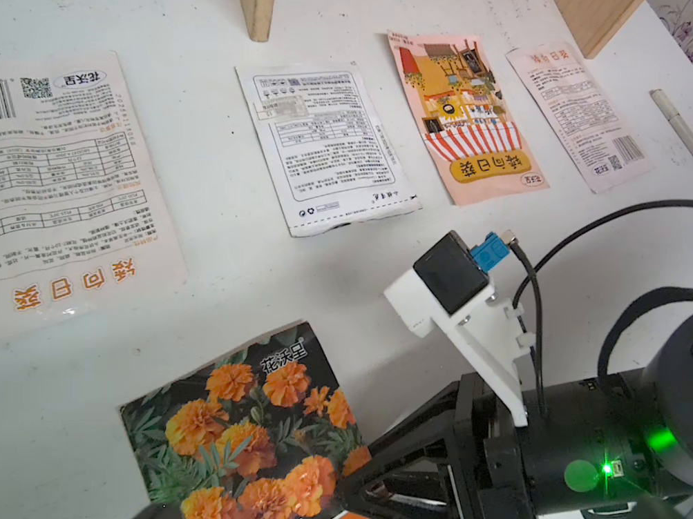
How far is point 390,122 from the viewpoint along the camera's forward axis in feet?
1.316

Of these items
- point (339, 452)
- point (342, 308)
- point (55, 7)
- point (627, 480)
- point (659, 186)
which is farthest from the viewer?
point (659, 186)

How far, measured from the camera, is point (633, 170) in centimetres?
46.0

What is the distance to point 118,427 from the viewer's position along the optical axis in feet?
0.869

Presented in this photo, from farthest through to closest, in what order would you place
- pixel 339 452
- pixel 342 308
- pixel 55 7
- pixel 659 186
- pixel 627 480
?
1. pixel 659 186
2. pixel 55 7
3. pixel 342 308
4. pixel 339 452
5. pixel 627 480

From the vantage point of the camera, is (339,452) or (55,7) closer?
(339,452)

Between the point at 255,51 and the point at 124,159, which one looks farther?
the point at 255,51

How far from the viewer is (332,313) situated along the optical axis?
31.9 centimetres

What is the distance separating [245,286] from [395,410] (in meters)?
0.123

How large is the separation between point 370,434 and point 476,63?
35.4cm

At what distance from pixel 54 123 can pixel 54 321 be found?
126mm

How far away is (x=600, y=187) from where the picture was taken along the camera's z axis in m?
0.437

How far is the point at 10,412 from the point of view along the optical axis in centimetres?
25.8

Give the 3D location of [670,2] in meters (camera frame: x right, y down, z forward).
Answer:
(0.511, -0.380, 0.668)

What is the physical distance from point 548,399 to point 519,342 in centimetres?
2.7

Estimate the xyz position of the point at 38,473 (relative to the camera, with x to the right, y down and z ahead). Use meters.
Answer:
(-0.148, 0.098, 0.250)

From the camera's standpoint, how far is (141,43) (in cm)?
36.7

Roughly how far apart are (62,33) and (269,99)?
5.57 inches

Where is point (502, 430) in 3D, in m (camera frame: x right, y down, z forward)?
(0.070, 0.071, 0.199)

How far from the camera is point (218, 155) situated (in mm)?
347

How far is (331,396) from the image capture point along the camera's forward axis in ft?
0.967

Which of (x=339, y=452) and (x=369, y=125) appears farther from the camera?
(x=369, y=125)

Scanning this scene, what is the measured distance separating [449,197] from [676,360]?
0.814 ft
